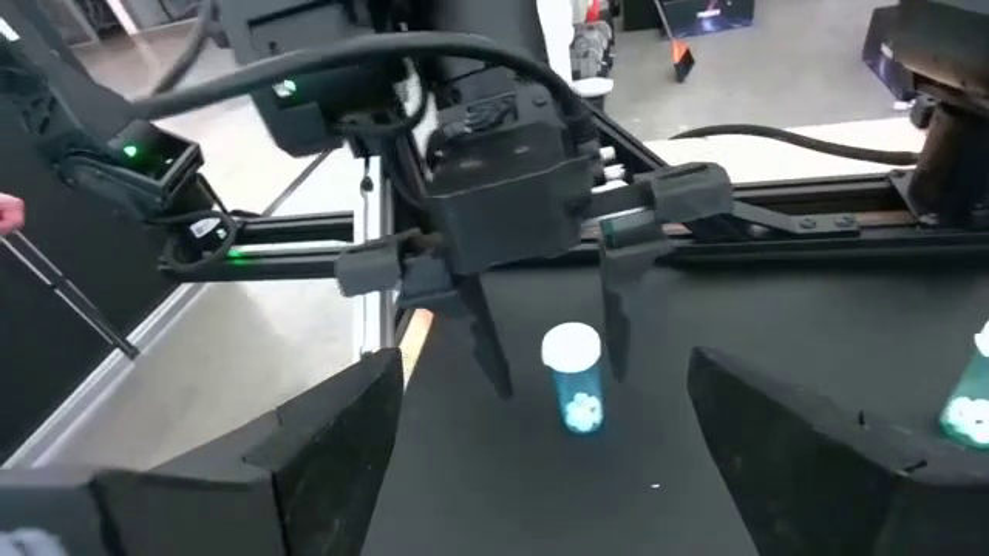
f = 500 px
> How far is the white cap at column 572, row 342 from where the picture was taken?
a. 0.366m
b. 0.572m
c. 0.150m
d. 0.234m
d.
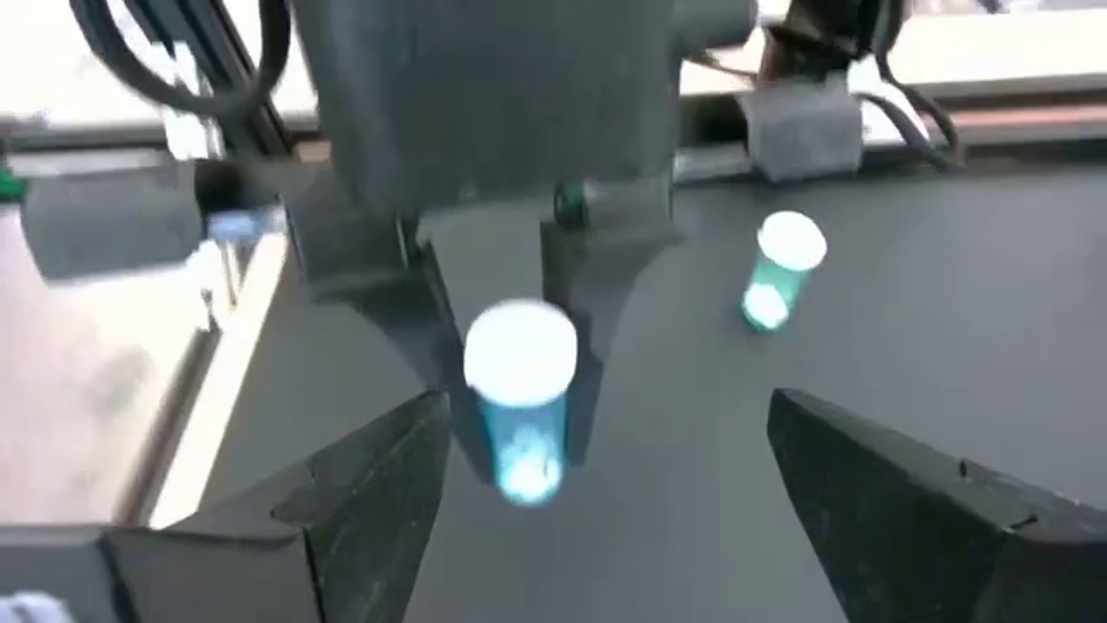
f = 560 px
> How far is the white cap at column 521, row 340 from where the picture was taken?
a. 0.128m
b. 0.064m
a.
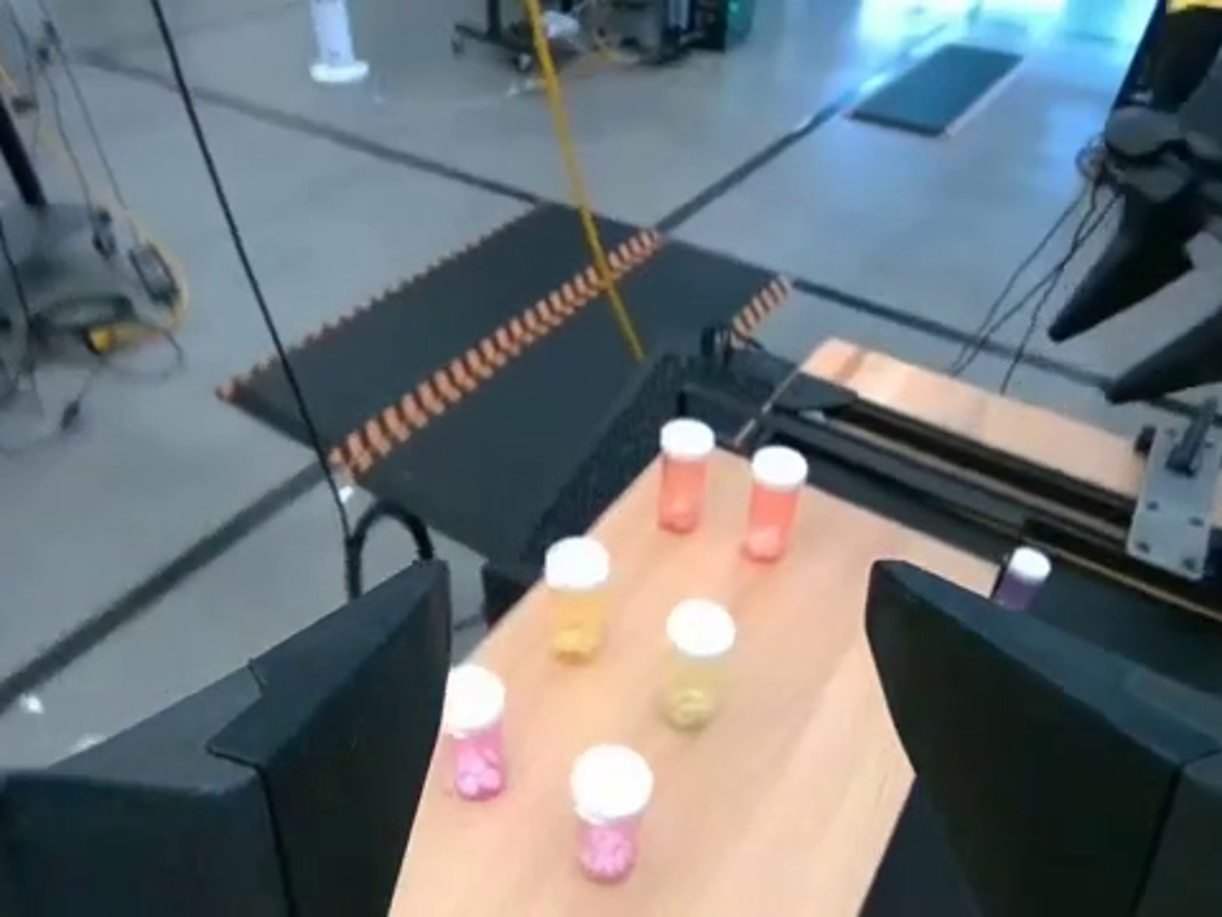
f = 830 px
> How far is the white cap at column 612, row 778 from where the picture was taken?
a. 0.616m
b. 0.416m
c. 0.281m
c.
